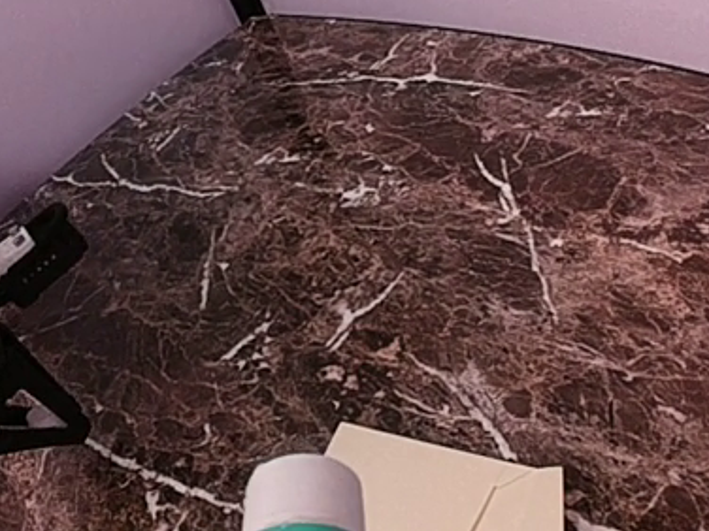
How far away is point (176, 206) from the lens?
1.810ft

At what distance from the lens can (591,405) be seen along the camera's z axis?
31.2 cm

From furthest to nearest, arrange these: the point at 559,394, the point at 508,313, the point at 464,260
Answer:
1. the point at 464,260
2. the point at 508,313
3. the point at 559,394

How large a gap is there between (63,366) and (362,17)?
0.53 m

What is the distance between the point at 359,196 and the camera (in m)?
0.48

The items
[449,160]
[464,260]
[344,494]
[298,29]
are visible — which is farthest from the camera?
[298,29]

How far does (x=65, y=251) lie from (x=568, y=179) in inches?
12.80

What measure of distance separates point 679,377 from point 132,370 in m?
0.34

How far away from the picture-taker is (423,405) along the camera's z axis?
0.34m

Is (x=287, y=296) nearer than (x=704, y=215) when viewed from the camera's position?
No

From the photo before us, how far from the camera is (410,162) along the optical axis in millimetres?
492

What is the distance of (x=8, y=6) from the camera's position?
24.68 inches

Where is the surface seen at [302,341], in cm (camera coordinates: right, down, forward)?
(-3.2, 4.7, 39.9)

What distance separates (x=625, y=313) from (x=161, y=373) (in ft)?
0.97

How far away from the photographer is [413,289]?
402 millimetres

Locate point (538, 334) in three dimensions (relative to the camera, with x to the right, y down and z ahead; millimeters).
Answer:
(103, 38, 351)

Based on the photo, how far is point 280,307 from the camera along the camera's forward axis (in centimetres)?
42.6

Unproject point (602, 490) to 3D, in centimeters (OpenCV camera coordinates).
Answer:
(11.9, 10.4, 27.8)

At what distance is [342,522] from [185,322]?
0.37 m

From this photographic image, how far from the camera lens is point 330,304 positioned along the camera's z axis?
1.361 feet

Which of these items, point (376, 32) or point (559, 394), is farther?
point (376, 32)

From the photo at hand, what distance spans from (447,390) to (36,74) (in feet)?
2.02

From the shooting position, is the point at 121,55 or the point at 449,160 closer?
the point at 449,160
